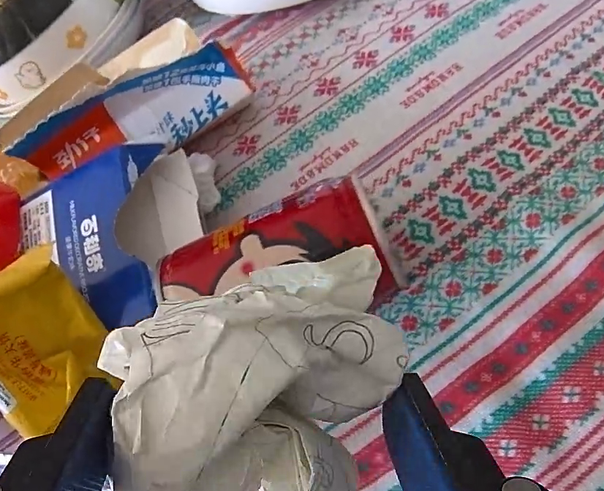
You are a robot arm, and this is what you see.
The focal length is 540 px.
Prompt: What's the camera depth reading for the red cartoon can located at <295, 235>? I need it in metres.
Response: 0.191

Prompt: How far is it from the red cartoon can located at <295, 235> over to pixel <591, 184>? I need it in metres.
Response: 0.128

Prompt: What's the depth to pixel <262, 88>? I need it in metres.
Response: 0.328

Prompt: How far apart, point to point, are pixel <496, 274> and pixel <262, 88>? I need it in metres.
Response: 0.192

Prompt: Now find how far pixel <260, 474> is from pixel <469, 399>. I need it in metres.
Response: 0.118

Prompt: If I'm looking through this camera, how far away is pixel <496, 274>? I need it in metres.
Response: 0.206

